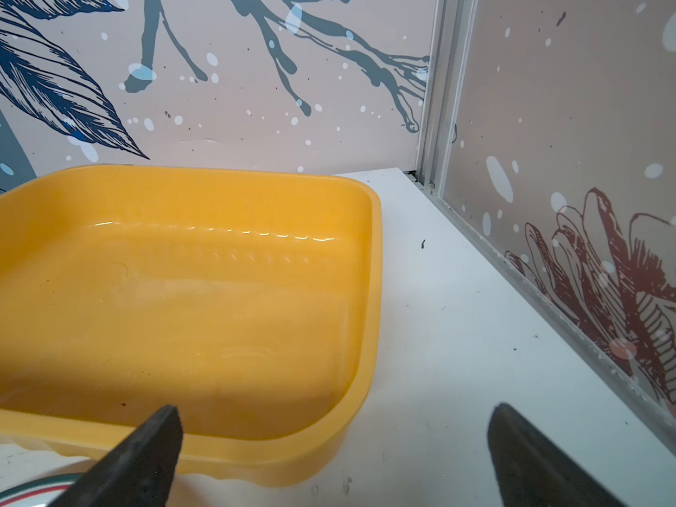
**How far ahead of the fingertips is the yellow plastic bin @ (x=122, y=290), measured along the gripper's pointing direction?**
17.8 cm

**With respect to the gripper, is the yellow plastic bin located on the left or on the right?**
left

